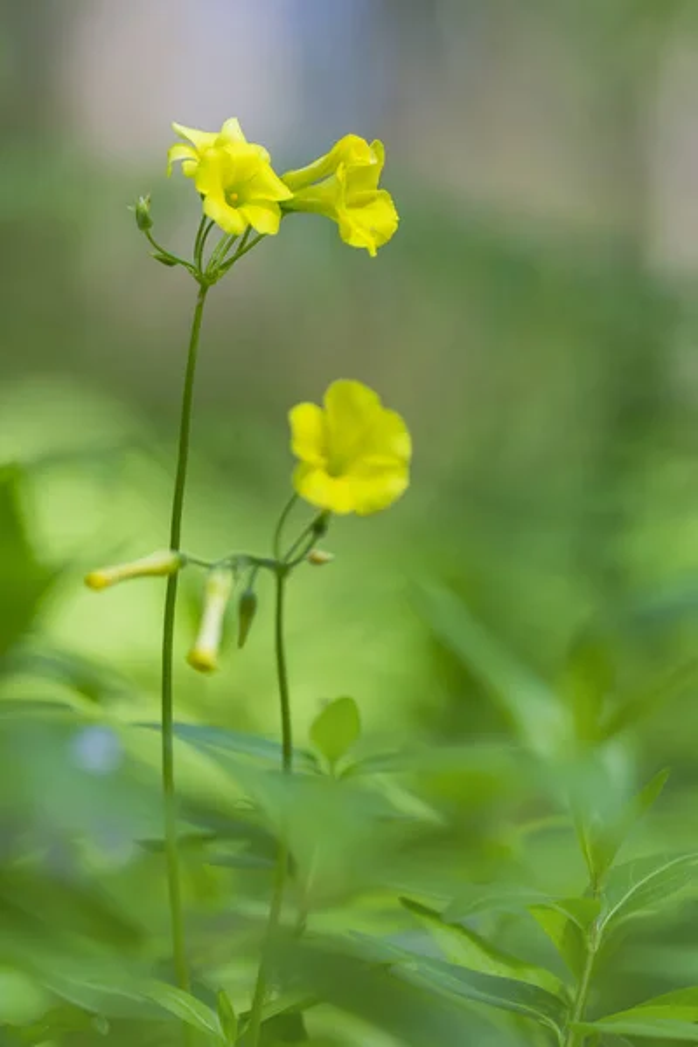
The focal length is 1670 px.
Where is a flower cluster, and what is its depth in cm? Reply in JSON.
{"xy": [301, 189], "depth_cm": 39.5}
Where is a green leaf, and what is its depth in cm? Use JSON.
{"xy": [465, 983], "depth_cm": 34.1}
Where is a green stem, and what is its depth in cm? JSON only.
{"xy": [168, 656], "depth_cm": 34.9}
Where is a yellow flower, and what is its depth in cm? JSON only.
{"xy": [349, 451], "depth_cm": 36.3}
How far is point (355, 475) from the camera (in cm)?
36.1
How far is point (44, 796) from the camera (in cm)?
29.2
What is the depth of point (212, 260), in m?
0.364
